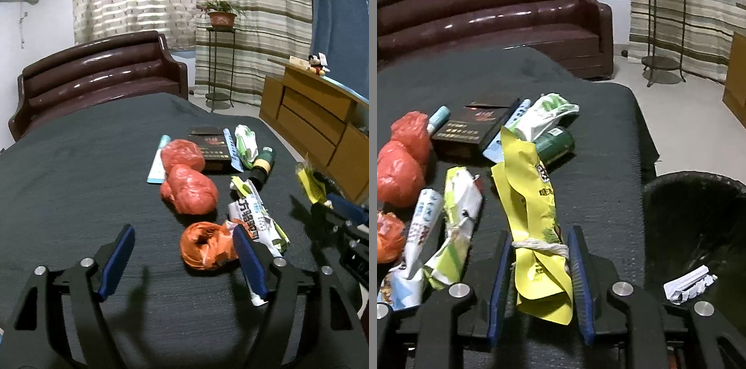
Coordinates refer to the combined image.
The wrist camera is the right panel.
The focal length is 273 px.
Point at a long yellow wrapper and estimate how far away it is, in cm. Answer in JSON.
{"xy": [532, 179], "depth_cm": 12.9}
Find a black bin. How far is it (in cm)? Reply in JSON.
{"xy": [735, 210], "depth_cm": 31.1}
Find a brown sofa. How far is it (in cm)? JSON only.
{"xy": [483, 15], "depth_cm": 175.5}
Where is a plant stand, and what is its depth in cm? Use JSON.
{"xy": [663, 63], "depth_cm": 158.7}
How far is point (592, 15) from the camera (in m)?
1.56
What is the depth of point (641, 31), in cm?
180.1
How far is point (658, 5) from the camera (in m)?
1.54
